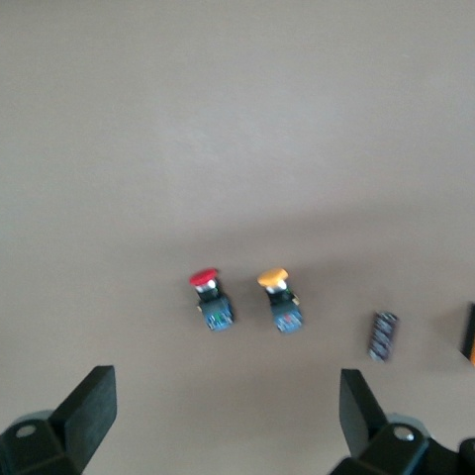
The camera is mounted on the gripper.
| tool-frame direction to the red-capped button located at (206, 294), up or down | down |
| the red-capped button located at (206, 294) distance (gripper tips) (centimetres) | 34.6 |
